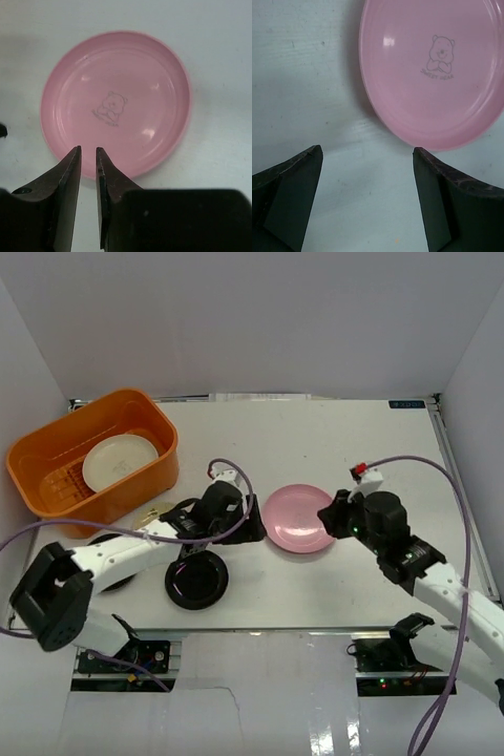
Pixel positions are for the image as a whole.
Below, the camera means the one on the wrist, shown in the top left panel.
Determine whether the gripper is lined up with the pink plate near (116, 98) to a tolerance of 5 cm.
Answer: nope
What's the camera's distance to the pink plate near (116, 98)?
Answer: roughly 29.5 cm
